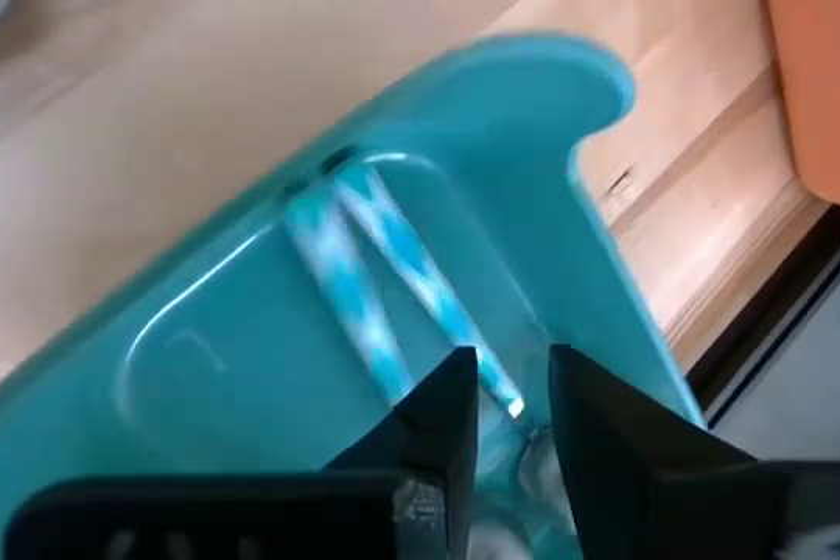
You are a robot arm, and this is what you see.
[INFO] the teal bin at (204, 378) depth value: 0.15m
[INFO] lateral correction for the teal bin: left
